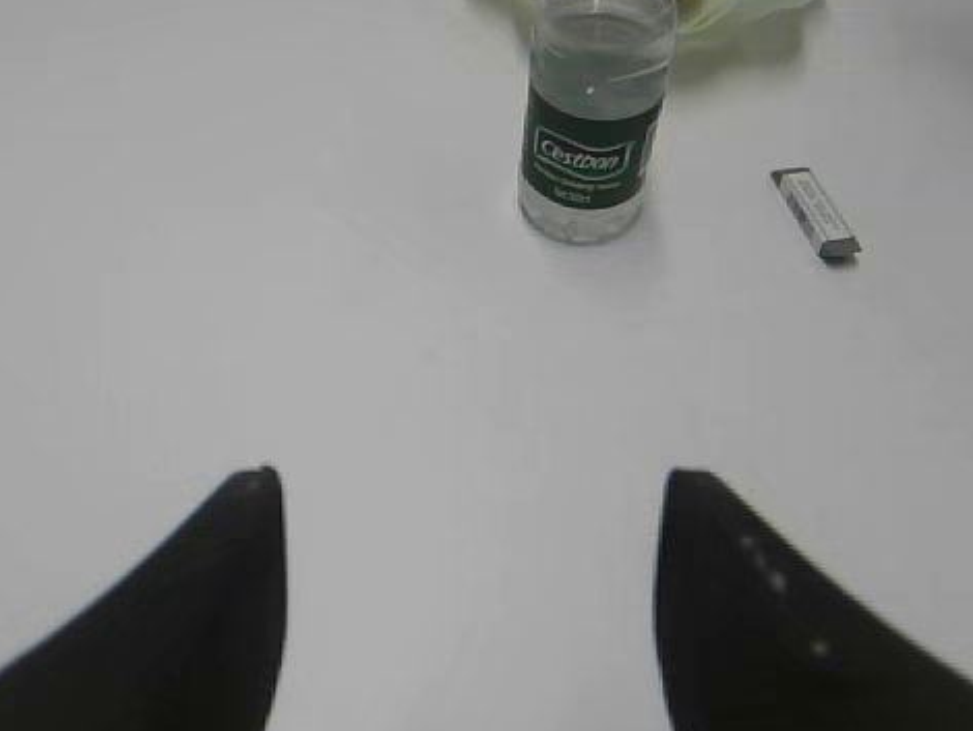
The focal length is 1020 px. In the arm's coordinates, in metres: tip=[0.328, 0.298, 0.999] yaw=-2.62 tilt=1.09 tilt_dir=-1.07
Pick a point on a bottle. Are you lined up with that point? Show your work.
Bottle: at (595, 81)
Going straight down, the gripper lands: below the image
Gap right in the image ≈ 0.063 m
Gap up in the image ≈ 0.275 m
Image right, in the arm's axes = (cos(yaw), sin(yaw)) = (cos(-2.62), sin(-2.62)) = (-0.867, -0.498)
Image up, in the arm's axes = (-sin(yaw), cos(yaw)) = (0.498, -0.867)
Move = gap right * image right + gap up * image up = 0.063 * (-0.867, -0.498) + 0.275 * (0.498, -0.867) = (0.082, -0.270) m
Target = tip + move = (0.328, 0.298) + (0.082, -0.270) = (0.410, 0.028) m
Distance to move = sqrt(0.082^2 + (-0.270)^2) = 0.282 m
Lined up (within 0.02 m)? 0.282 >= 0.02, so no
